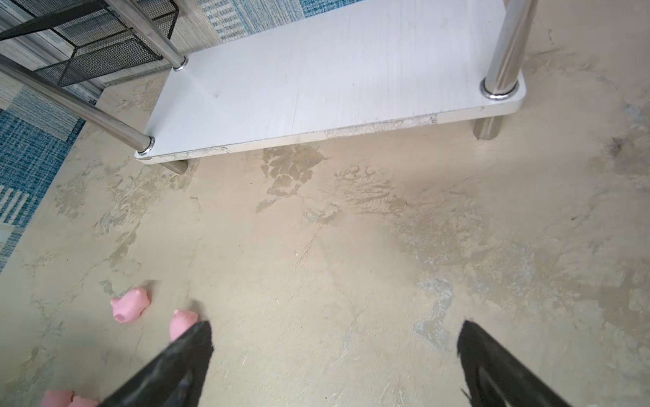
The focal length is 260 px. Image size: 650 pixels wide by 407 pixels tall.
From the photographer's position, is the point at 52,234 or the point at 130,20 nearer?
the point at 130,20

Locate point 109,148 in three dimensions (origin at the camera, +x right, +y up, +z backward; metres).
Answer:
(-0.457, 0.110, -0.568)

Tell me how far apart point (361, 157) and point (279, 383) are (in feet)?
0.824

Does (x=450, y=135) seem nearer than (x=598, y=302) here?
No

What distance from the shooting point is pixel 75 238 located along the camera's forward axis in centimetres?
48.9

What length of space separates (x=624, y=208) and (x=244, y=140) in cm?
38.7

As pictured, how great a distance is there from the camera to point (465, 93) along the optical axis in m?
0.237

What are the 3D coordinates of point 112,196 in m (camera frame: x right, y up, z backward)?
(-0.392, 0.012, -0.496)

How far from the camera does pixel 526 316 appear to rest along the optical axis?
216mm

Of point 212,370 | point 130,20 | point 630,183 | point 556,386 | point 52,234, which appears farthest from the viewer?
point 52,234

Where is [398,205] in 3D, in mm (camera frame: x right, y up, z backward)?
(85, -1, -291)

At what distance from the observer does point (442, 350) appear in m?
0.230

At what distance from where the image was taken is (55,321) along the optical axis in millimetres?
425

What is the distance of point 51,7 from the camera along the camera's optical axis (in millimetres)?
553

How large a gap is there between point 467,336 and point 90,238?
0.598 meters

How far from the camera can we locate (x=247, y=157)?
40.6cm

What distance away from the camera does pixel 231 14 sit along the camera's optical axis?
0.512 meters

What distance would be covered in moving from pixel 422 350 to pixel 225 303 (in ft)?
0.749

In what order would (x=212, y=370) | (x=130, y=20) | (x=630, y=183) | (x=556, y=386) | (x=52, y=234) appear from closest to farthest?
(x=556, y=386)
(x=630, y=183)
(x=212, y=370)
(x=130, y=20)
(x=52, y=234)

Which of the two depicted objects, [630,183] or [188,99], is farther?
[188,99]

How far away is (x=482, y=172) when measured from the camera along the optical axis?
26.9cm

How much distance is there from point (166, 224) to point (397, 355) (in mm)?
372

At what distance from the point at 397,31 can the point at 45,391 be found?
64.1 centimetres
